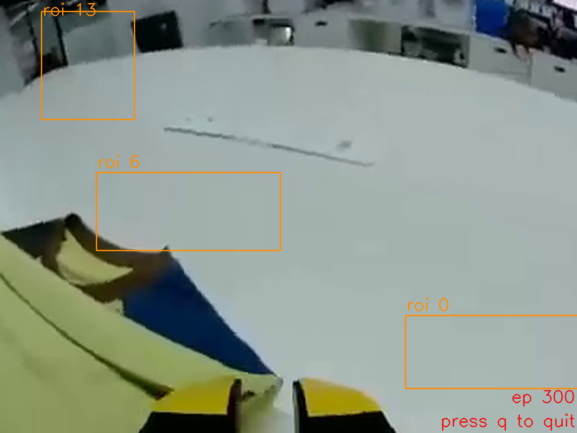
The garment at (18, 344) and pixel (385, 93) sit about 23.2 in from each other.
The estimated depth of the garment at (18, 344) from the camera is 6.9 in.
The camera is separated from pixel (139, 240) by 10.4 in.
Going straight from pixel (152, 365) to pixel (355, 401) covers 4.9 in.
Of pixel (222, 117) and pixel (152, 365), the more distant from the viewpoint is pixel (222, 117).
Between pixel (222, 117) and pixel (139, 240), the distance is 10.6 in.
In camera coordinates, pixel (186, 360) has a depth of 6.5 in.
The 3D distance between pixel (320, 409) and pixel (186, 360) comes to 4.2 in.
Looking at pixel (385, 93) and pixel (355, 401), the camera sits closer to pixel (355, 401).
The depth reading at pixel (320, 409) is 3.4 in.
